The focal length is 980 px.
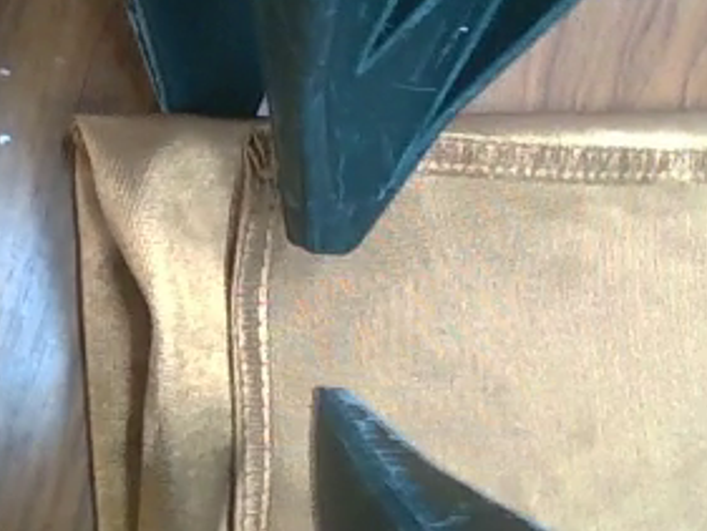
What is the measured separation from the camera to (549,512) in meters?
0.210

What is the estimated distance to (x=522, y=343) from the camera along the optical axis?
212mm

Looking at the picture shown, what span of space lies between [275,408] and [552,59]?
10.3cm

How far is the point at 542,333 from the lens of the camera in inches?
8.45

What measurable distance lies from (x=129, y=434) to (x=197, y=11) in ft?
0.239

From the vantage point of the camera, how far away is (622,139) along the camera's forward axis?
233mm

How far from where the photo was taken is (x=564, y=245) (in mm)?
221

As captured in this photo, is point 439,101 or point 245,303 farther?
point 245,303

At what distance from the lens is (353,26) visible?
12.7 cm

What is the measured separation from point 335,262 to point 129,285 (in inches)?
1.63

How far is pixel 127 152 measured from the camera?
16.9cm

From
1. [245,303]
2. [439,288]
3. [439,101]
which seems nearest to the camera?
[439,101]

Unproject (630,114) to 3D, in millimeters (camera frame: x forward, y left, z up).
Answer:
(237, -62, 35)

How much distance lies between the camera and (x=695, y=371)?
236mm

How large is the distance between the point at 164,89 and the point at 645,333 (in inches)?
4.93

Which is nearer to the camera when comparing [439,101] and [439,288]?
[439,101]

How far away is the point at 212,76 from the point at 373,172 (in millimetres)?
37

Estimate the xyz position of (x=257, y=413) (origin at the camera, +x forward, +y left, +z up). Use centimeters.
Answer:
(17.9, 1.8, -2.7)

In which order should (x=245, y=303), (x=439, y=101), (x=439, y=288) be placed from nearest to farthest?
1. (x=439, y=101)
2. (x=245, y=303)
3. (x=439, y=288)

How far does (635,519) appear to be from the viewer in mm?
222

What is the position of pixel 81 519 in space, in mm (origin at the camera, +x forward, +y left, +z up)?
(162, 46, -43)

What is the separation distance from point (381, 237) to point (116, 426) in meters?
0.064
